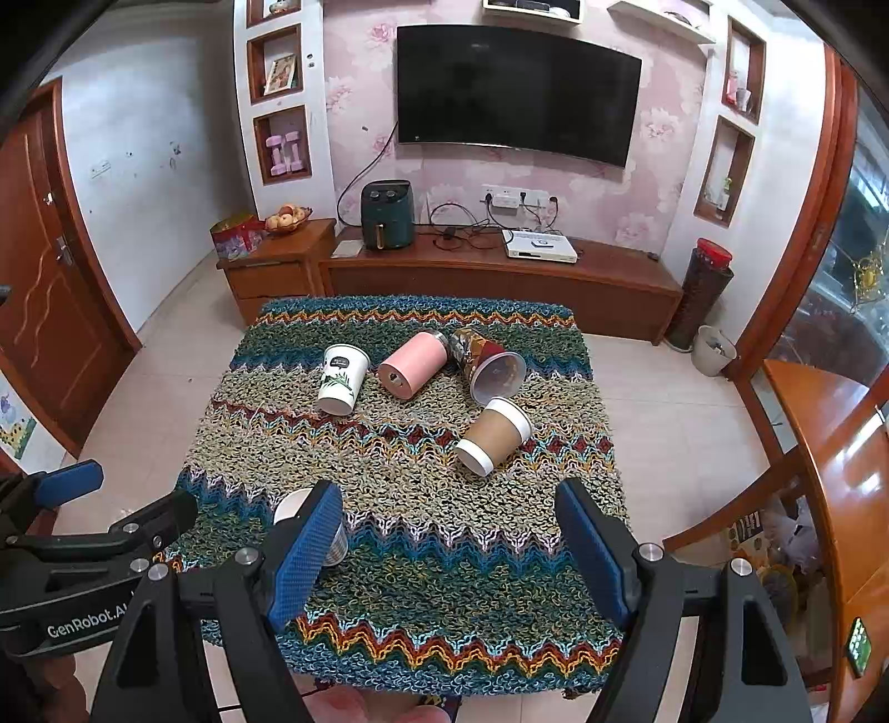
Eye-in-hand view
Going from the cup at (501,427) to the pink tumbler at (421,357), what are the camera-frame left/right, up/down and forward/back distances?
[1] 103 millimetres right, 92 millimetres up, 81 millimetres forward [2] 103 millimetres right, 92 millimetres down, 81 millimetres forward [3] 103 millimetres left, 92 millimetres down, 81 millimetres forward [4] 103 millimetres left, 92 millimetres up, 81 millimetres forward
4

Would you say the pink tumbler is narrower than 100 millimetres?
[1] No [2] Yes
2

